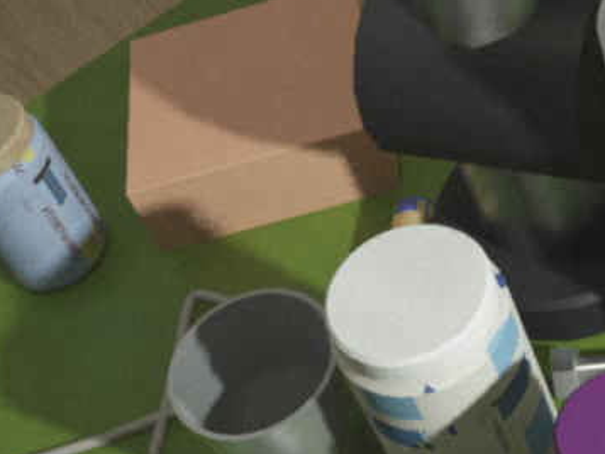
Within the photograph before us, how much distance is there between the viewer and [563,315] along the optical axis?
32.69 inches

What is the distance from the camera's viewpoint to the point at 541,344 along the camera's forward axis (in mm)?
856

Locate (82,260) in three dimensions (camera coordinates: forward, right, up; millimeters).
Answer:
(985, -132, -20)

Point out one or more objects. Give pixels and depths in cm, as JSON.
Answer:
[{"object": "jar", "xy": [17, 192], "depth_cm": 93.1}, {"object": "bolt", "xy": [583, 366], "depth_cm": 81.5}, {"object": "cup", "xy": [261, 387], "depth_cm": 85.3}]

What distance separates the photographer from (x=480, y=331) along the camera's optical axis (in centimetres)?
69.2

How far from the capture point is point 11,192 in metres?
0.929

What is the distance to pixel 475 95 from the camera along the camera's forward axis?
74.4 cm

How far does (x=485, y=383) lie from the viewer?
2.313ft

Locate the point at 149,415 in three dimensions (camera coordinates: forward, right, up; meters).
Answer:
(0.905, -0.084, -0.104)

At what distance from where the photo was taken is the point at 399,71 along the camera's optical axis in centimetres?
76.3

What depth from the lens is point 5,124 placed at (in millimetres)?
926
